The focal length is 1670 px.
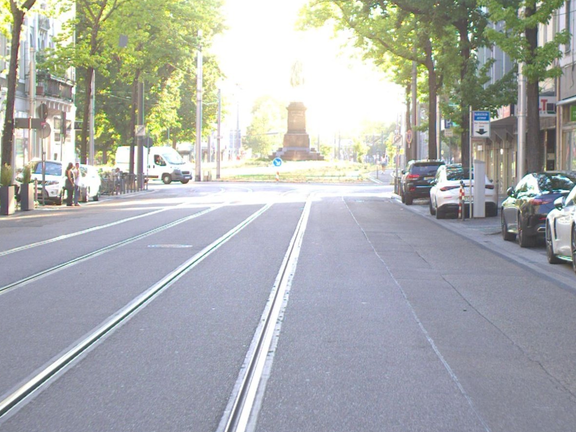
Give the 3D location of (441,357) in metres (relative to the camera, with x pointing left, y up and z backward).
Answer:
(-1.18, -1.09, -12.88)

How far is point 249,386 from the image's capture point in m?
11.3

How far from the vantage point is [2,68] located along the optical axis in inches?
2637

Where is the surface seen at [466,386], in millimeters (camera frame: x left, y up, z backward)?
(-1198, -1132, -11162)

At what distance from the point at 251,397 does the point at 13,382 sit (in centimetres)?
166

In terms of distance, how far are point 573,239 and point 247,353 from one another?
13.3 metres

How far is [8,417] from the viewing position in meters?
9.96

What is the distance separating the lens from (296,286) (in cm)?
2037

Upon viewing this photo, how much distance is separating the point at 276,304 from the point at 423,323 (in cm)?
251

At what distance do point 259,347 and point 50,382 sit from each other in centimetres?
252

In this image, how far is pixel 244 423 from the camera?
9758mm

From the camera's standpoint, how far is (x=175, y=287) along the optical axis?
19.7m

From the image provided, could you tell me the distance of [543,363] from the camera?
12800 millimetres

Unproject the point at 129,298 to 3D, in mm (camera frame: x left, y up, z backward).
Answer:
(1704, -878, -18038)

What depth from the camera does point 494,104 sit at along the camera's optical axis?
54.3m

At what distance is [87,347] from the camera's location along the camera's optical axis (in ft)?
44.0
